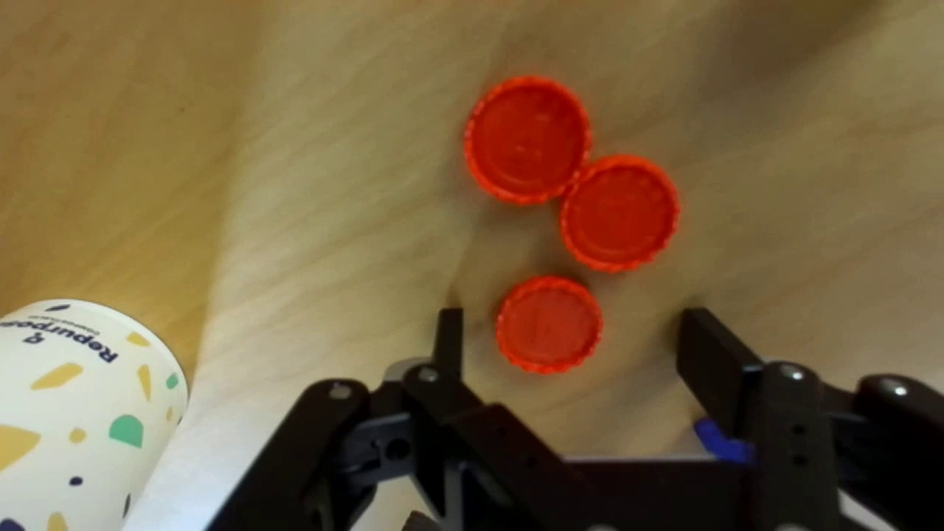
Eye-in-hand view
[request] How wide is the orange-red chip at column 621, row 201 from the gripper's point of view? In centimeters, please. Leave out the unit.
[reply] 3.0
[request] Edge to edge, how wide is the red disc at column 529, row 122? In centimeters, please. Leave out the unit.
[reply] 3.0
